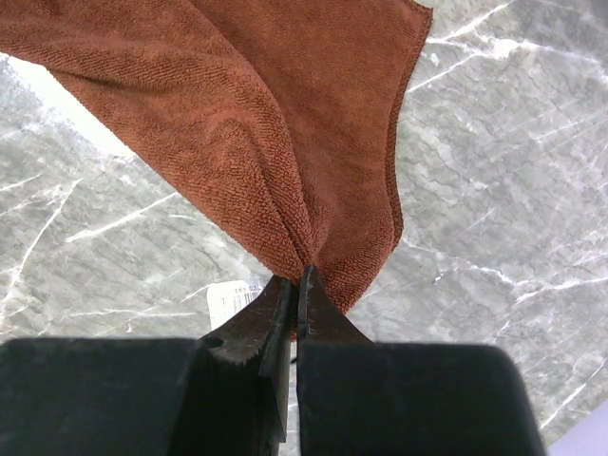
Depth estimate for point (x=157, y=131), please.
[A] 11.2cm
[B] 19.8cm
[B]
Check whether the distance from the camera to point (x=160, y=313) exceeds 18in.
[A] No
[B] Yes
[A]
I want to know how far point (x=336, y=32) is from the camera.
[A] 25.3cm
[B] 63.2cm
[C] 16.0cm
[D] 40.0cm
[A]
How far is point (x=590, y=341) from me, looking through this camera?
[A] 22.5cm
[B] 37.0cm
[B]
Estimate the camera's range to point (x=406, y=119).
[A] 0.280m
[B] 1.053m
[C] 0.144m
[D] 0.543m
[A]
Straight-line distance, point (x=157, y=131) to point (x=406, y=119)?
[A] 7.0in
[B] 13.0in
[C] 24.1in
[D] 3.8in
[A]
